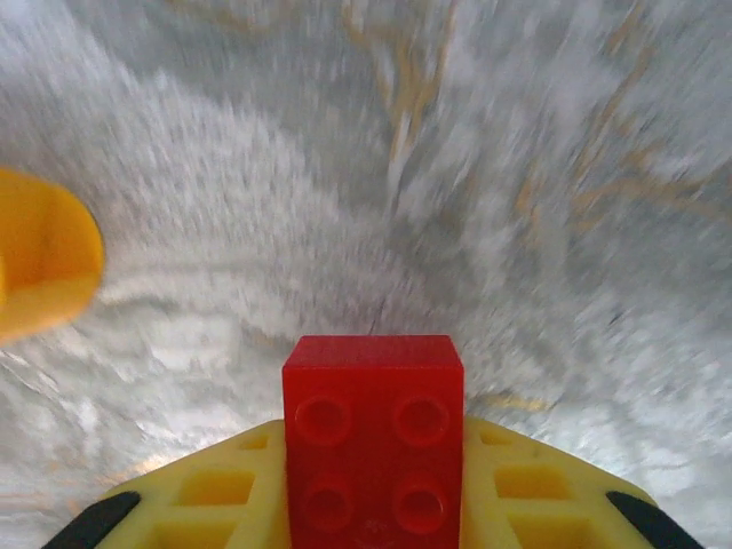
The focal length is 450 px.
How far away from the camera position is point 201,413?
0.118 m

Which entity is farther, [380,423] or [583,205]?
[583,205]

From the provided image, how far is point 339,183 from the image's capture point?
107 millimetres

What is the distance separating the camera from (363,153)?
0.106 metres

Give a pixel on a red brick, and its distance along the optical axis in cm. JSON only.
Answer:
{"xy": [373, 440], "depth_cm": 7.7}

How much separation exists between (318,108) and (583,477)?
9.1cm

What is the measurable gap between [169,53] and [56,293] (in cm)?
6.2

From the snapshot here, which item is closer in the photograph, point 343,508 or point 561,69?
point 343,508

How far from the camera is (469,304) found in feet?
0.359

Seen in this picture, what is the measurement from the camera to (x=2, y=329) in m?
0.089

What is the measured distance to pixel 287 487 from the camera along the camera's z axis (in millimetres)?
65

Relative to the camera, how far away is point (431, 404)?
7.6 cm

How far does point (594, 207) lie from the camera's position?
0.342ft

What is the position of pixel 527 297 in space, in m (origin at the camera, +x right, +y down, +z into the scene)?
(0.039, 0.006, 0.108)

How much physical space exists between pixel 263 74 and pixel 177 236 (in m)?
0.045

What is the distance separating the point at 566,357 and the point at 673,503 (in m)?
0.048

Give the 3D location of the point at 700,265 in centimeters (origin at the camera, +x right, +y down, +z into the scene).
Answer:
(7.9, -0.2, 10.5)
